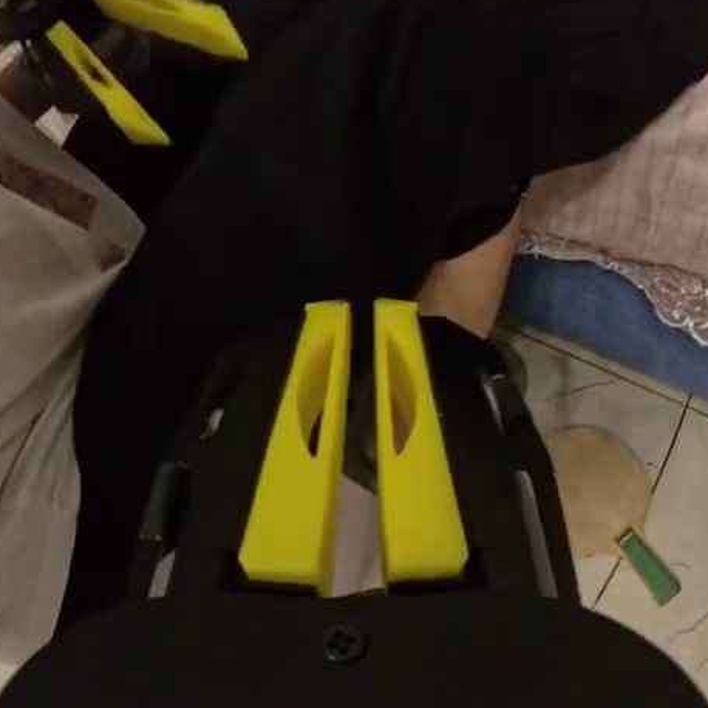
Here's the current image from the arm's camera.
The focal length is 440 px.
**Question:** distance from camera to point (648, 428)?
**Answer:** approximately 675 millimeters

**Question:** is point (628, 527) closer than 900 millimeters to the camera
**Answer:** yes

**Question:** point (410, 688) vs point (699, 130), which is further away
**Answer:** point (699, 130)

**Question:** Compute the depth of point (688, 132) in camera coordinates.
**Answer:** approximately 240 millimeters

**Question:** From the camera, how far is point (605, 552)?
**Answer:** approximately 615 millimeters

**Question:** So how far away from us is point (246, 475) in this picture?
**Answer:** approximately 76 millimeters

